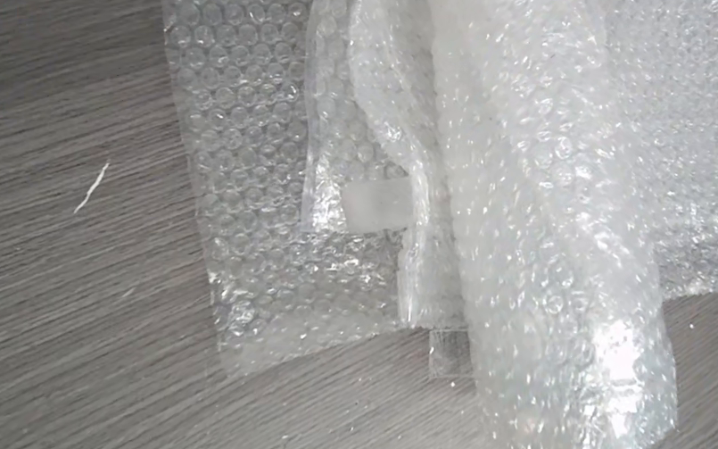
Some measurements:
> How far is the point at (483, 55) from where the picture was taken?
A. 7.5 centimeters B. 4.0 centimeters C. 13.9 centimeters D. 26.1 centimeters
D.
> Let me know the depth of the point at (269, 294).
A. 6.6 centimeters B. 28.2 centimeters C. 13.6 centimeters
B.
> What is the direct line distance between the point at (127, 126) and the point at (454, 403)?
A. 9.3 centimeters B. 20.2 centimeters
B.
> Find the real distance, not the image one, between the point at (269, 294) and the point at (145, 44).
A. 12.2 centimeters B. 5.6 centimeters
A.
